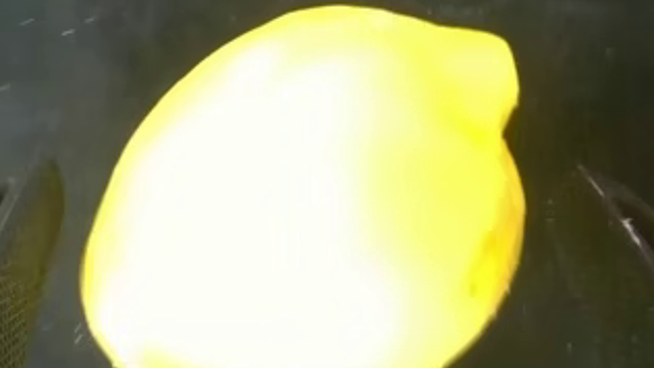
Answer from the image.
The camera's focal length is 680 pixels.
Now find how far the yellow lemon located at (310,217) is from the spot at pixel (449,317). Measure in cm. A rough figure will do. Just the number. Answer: 3
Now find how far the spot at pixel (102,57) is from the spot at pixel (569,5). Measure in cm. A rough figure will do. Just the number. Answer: 9
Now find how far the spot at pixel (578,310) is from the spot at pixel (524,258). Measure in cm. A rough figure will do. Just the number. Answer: 2
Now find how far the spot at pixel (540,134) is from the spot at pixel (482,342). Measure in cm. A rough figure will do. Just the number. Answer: 5
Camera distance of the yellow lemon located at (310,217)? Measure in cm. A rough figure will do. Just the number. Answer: 10
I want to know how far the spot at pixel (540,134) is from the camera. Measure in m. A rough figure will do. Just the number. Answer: 0.15
